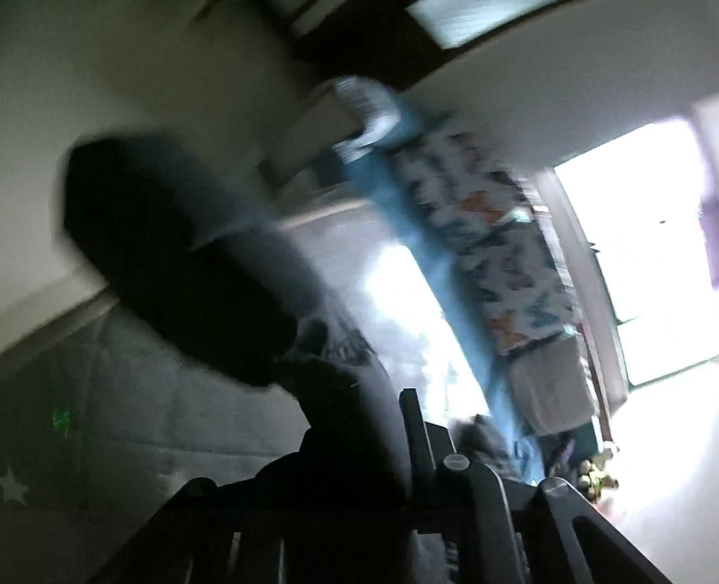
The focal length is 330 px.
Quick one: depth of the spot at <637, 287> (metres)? About 2.217 m.
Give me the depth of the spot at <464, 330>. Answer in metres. About 1.619 m.
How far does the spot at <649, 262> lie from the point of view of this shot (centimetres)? About 206.7 cm.
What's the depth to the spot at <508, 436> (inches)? About 62.4 in.
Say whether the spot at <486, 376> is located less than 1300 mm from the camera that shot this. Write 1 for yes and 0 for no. 0
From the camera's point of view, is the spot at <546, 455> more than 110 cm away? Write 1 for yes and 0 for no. 1
